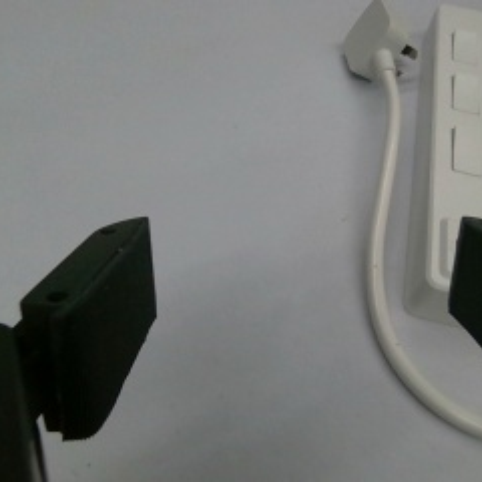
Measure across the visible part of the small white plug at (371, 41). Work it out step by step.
True size ≈ 3.7 cm
Opposite edges: (345, 56), (400, 26)
Apparent size = √((400 - 345)² + (56 - 26)²) = 63 px
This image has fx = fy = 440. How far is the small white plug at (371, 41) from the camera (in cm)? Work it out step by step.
Distance = focal length × true size / apparent size = 440 × 3.7 / 63 = 25.8 cm
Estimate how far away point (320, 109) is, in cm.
25.0
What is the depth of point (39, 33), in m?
0.265
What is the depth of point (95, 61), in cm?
25.5
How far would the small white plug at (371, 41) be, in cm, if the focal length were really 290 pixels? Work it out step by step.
Distance = focal length × true size / apparent size = 290 × 3.7 / 63 = 17.0 cm
